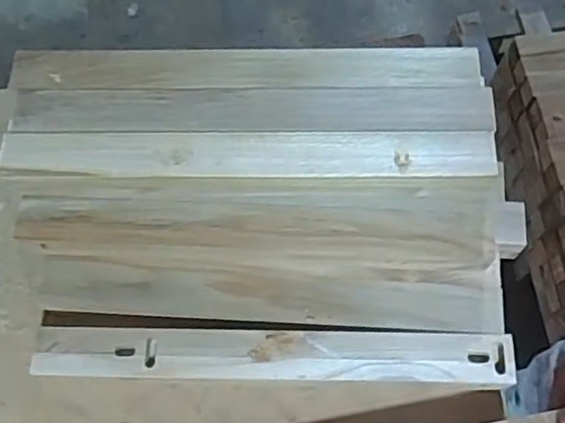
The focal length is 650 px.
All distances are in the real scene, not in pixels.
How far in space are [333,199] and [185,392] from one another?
0.24 metres

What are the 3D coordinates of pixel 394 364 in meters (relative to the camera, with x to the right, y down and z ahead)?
(0.104, 0.142, 0.598)

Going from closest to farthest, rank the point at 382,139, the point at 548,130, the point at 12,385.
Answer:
the point at 382,139, the point at 12,385, the point at 548,130

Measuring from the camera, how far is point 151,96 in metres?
0.62

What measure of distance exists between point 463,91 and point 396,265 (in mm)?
176

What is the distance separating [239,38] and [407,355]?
1.21 metres

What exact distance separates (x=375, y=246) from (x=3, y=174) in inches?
13.92

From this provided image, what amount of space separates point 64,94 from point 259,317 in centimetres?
28.8

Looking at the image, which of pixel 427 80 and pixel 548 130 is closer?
pixel 427 80

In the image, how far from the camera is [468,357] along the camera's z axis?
0.59 m

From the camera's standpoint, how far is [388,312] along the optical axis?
0.61m

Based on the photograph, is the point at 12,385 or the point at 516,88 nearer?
the point at 12,385

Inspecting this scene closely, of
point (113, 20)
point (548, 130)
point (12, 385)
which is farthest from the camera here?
point (113, 20)

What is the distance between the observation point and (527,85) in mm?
1164

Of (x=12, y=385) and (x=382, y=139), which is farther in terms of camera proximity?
(x=12, y=385)

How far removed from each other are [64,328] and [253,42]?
114.6cm

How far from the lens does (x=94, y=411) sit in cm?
63.3

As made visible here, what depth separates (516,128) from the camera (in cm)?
119.1

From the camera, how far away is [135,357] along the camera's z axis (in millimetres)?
615

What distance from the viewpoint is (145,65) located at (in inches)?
24.98

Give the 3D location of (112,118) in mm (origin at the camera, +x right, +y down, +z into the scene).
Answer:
(-162, -89, 619)

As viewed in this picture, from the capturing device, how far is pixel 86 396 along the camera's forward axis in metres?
0.64

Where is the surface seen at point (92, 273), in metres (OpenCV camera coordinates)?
(-0.190, 0.062, 0.646)
